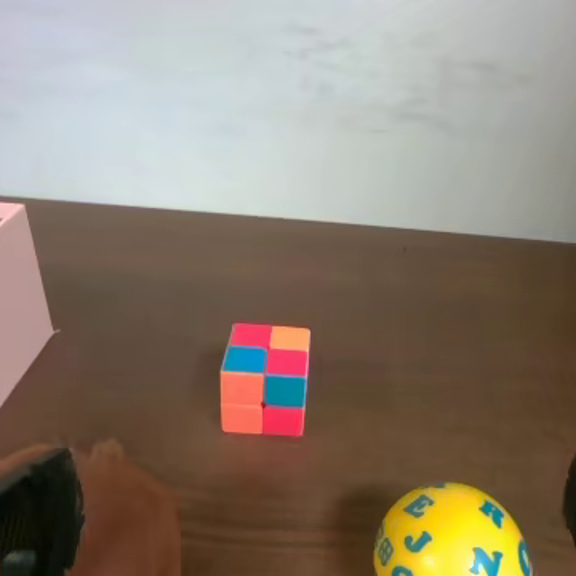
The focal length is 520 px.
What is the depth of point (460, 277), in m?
0.539
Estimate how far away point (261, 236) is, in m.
0.575
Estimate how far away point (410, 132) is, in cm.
57.7
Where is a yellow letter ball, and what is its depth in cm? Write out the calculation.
Pixel: (450, 535)
Endpoints: (380, 529), (517, 529)
Apparent size = 517 - 380 = 137 px
Actual size ≈ 5.7 cm
Distance = focal length * actual size / apparent size = 520 * 5.7 / 137 = 21.6 cm
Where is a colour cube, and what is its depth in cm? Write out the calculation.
Pixel: (264, 367)
Endpoints: (260, 432), (267, 325)
Apparent size = sqrt((267 - 260)^2 + (432 - 325)^2) = 107 px
Actual size ≈ 6.7 cm
Distance = focal length * actual size / apparent size = 520 * 6.7 / 107 = 32.6 cm
